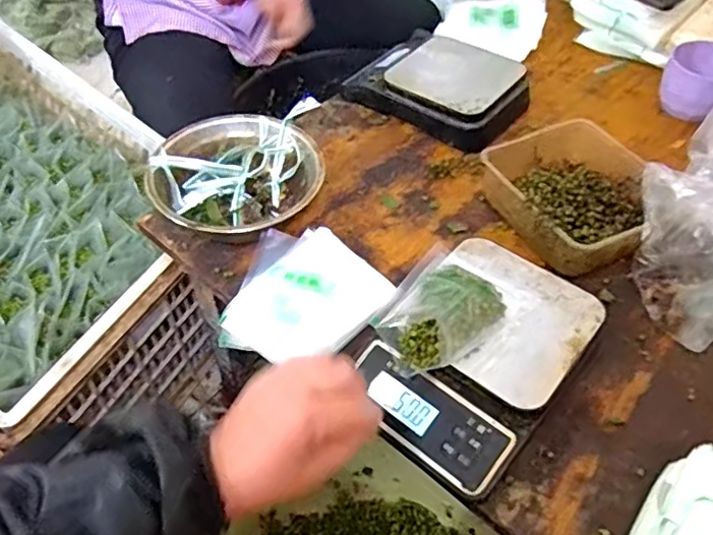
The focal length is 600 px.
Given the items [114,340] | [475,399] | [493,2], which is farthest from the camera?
[493,2]

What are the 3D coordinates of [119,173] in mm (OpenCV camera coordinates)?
(-361, -143, 887)

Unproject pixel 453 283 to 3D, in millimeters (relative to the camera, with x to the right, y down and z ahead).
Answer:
(82, 13, 516)

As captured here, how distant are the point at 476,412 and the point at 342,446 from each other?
0.490ft

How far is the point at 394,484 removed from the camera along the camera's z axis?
684 millimetres

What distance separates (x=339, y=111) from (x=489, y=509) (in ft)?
1.782

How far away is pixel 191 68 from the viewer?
0.968m

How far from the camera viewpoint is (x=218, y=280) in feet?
2.031

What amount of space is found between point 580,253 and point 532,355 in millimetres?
141

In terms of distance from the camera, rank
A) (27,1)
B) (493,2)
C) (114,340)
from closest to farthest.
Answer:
(114,340) < (493,2) < (27,1)

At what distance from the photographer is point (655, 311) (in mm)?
594

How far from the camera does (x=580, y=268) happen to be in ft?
1.986

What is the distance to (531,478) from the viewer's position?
49.1 centimetres

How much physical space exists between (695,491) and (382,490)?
344 millimetres

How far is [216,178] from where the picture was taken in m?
0.669

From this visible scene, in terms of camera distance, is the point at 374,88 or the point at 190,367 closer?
the point at 374,88

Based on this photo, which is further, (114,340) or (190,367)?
(190,367)

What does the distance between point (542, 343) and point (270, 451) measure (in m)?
0.265

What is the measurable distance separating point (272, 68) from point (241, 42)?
2.91 inches

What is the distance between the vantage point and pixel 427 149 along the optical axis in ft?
2.513

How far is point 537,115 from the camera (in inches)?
32.37

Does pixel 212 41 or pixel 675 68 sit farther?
pixel 212 41

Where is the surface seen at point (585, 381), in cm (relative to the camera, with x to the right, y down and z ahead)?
(20.3, 10.2, 54.9)
